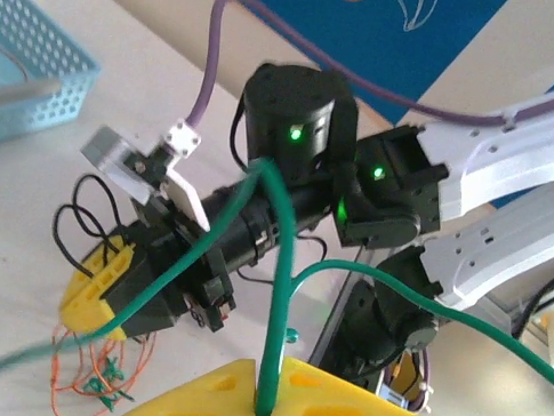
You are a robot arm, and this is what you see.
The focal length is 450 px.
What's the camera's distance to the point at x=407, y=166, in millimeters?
330
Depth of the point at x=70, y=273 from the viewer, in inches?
16.4
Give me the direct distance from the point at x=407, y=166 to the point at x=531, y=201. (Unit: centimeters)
16.2
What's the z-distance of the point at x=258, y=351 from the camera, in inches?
18.6
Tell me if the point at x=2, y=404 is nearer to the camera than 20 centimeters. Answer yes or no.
No
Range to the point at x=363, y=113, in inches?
29.3
